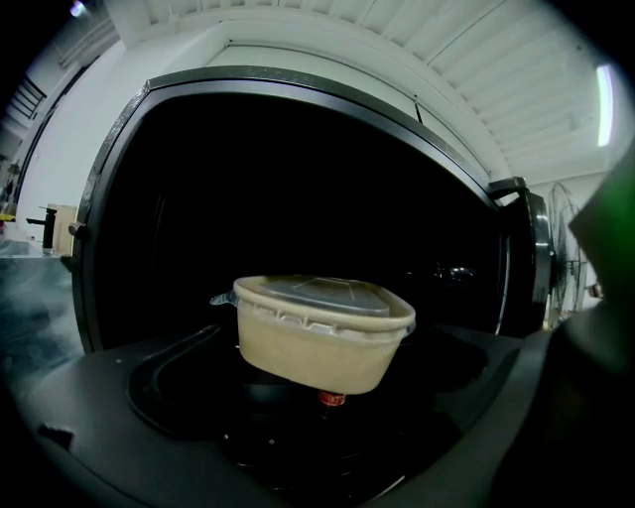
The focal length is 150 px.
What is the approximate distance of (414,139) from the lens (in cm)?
7.0

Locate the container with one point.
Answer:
(323,332)

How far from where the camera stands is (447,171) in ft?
0.253
